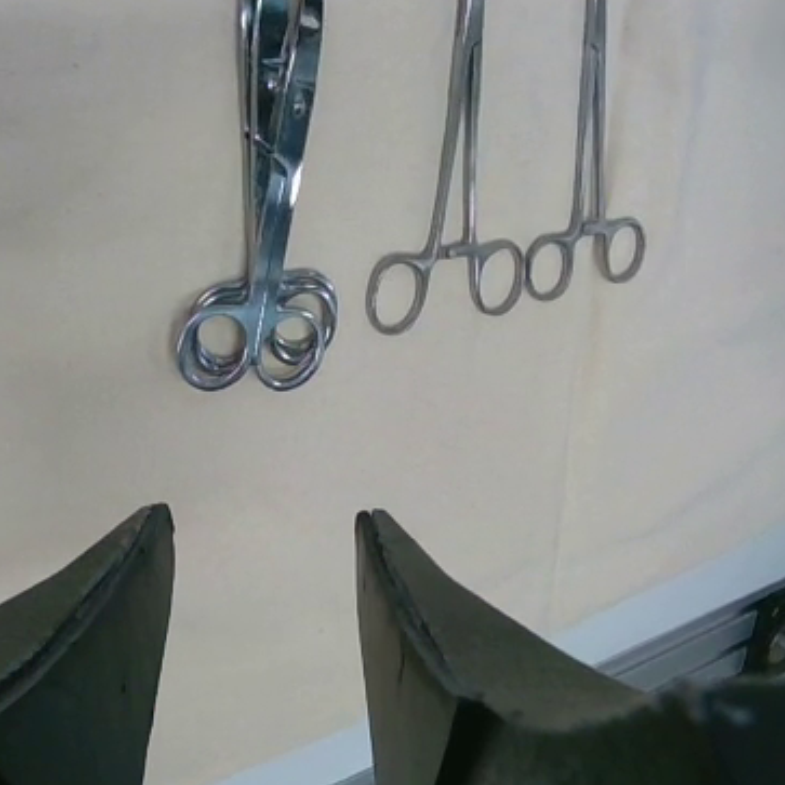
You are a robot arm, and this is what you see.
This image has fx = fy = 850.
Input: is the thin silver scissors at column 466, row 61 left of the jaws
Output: no
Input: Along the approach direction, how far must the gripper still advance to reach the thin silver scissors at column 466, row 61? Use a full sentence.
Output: Along the tool axis, the thin silver scissors at column 466, row 61 sits beyond the tool tip by 18.7 centimeters.
